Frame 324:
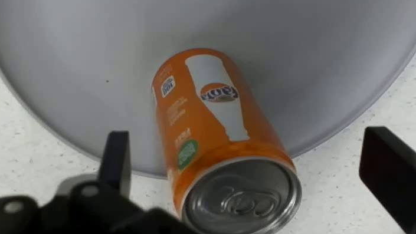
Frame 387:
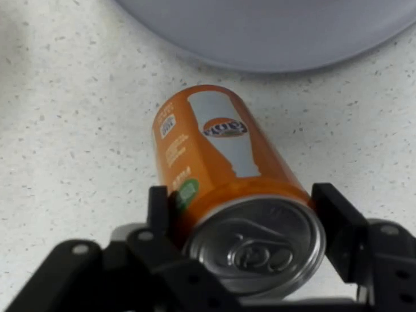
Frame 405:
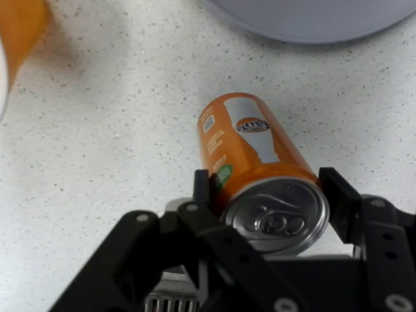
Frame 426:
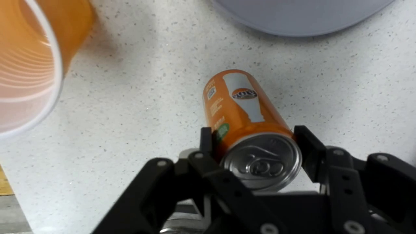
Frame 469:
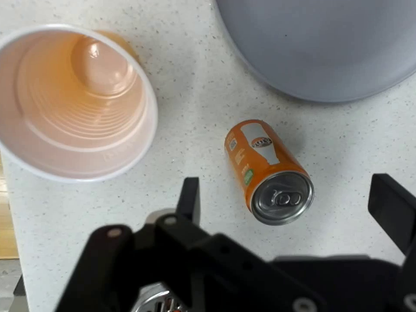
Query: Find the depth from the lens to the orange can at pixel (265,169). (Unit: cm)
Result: 24.6 centimetres
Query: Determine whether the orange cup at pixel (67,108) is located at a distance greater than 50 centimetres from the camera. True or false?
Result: false
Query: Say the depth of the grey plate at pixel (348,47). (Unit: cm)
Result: 30.2 centimetres
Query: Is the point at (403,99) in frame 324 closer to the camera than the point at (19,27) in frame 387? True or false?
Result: false
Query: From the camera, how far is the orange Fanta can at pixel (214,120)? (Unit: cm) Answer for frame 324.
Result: 19.8 centimetres
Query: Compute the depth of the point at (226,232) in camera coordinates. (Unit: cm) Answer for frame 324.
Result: 20.2 centimetres
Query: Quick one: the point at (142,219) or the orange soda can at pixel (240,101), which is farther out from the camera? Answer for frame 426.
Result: the orange soda can at pixel (240,101)
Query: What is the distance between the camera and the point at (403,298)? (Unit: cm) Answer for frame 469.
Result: 6.8 centimetres
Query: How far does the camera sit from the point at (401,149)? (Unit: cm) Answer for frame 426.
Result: 34.9 centimetres
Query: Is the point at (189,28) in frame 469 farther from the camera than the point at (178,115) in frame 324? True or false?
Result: true
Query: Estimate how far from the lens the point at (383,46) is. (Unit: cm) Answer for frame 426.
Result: 26.0 centimetres
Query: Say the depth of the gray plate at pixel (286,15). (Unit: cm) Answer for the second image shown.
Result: 24.8 centimetres
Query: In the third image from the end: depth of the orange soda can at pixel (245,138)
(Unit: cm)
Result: 16.6 centimetres
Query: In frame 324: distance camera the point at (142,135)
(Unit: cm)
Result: 28.3 centimetres
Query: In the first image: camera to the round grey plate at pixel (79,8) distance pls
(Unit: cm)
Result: 23.1 centimetres
